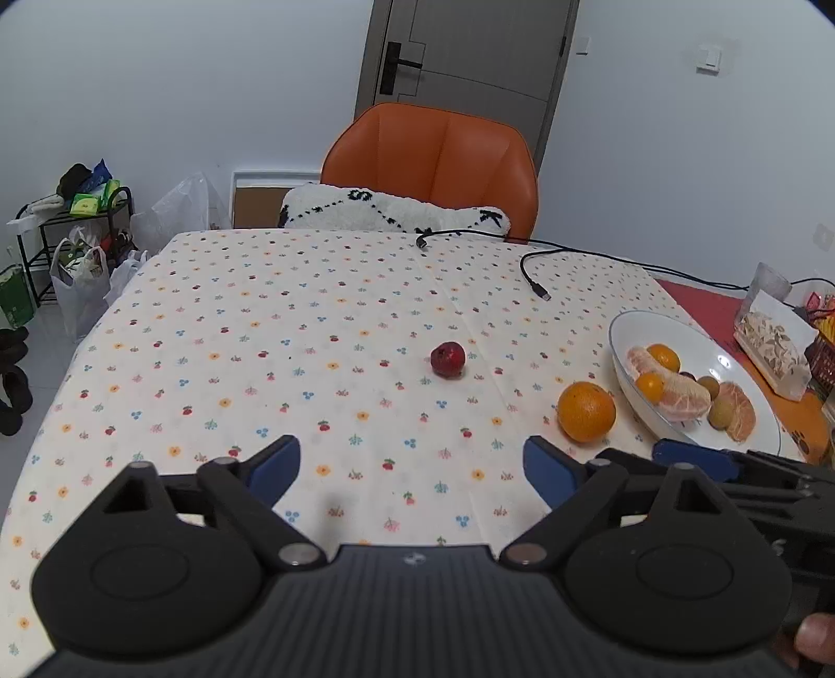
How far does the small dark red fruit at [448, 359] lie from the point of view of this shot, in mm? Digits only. 271
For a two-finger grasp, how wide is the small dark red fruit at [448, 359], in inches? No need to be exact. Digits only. 1
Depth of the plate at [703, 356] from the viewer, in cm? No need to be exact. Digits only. 33
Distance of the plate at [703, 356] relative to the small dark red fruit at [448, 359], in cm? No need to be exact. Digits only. 29
